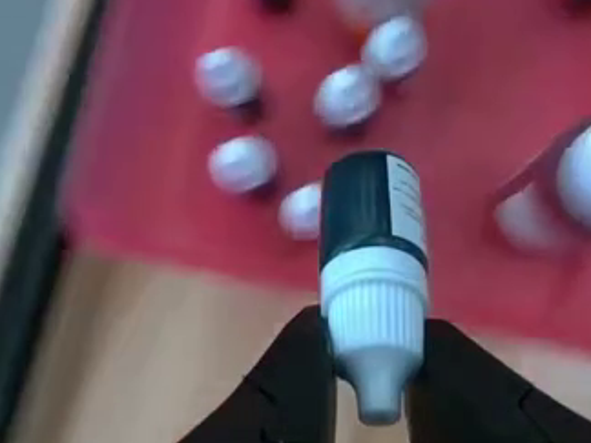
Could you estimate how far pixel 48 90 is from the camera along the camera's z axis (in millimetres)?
252

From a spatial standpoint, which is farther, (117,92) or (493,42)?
(493,42)

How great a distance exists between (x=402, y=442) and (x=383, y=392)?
15.6 centimetres

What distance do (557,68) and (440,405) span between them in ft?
0.644

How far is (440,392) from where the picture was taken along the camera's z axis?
7.9 cm

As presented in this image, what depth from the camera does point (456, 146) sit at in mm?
235

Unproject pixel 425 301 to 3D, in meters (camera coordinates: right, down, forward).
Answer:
(0.021, 0.013, 0.093)

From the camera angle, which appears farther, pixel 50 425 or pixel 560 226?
pixel 50 425

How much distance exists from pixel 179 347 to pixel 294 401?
181 mm

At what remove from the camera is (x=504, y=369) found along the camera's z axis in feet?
0.259

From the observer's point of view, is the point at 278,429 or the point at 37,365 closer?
the point at 278,429

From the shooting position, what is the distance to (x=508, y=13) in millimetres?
239

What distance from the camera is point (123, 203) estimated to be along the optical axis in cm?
20.2

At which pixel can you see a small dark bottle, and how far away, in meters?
[371,247], 0.093 meters

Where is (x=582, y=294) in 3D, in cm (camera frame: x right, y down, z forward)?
(11.1, 2.8, 22.1)

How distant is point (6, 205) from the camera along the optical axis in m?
0.251

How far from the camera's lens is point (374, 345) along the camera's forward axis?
8.5 centimetres

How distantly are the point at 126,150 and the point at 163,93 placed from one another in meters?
0.037
